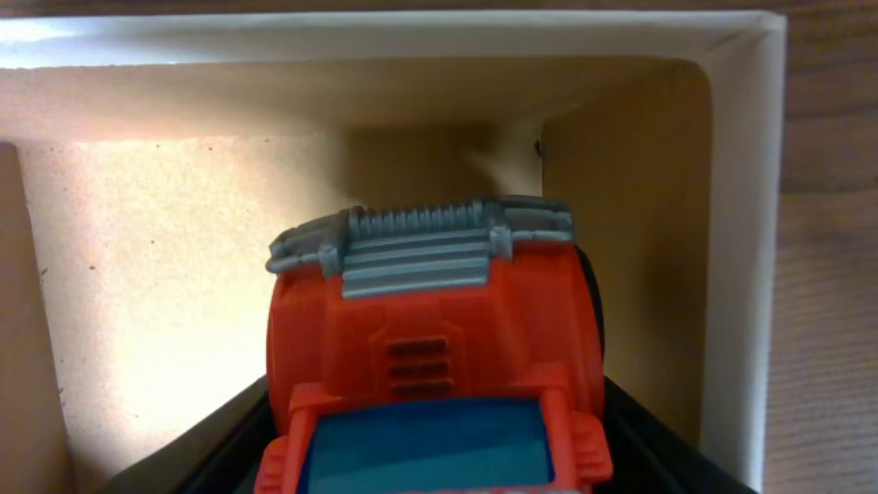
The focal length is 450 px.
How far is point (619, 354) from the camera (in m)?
0.11
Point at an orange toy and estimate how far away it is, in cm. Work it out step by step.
Position in the image: (486, 335)
Endpoints: (268, 347), (600, 343)
Size in the image = √((600 − 268)² + (347 − 343)²) = 332 px
Actual size ≈ 5.5 cm
Distance = focal length × actual size / size in the image = 450 × 5.5 / 332 = 7.5 cm
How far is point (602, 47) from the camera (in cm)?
6.9
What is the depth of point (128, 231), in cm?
15.7
